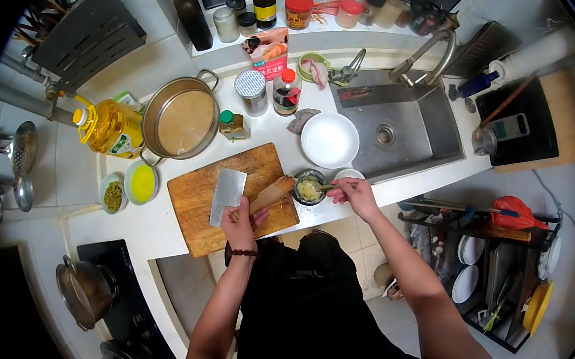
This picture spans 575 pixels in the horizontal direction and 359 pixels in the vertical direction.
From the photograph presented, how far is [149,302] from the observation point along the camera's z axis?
0.65 metres

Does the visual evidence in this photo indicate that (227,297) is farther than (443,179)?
No

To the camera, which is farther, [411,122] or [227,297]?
[411,122]

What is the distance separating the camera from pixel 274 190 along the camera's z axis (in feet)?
1.61

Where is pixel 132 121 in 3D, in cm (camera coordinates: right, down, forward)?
(-50.9, -19.3, 54.6)

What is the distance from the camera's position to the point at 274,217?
664 millimetres

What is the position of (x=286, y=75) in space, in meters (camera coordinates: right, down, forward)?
(-0.006, -0.263, 0.497)

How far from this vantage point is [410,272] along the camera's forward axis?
0.35 metres

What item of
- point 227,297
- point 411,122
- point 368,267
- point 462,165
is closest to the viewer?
point 227,297

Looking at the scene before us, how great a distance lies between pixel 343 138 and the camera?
61.8cm

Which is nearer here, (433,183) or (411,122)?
(433,183)

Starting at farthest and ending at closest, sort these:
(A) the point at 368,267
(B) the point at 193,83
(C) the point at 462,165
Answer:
(A) the point at 368,267 → (C) the point at 462,165 → (B) the point at 193,83

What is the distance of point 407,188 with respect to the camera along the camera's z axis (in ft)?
2.32

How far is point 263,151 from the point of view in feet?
2.19

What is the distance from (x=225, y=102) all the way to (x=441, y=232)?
1.42m

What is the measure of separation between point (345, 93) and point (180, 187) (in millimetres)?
712

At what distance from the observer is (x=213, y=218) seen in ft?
2.09

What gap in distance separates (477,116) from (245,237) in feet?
3.93

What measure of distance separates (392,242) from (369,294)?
128.1 centimetres

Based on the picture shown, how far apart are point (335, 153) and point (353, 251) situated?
1074 mm

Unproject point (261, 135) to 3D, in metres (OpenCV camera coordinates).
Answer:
(-0.089, -0.148, 0.703)

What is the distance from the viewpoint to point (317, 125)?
61.4 centimetres

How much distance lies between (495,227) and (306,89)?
99.6cm
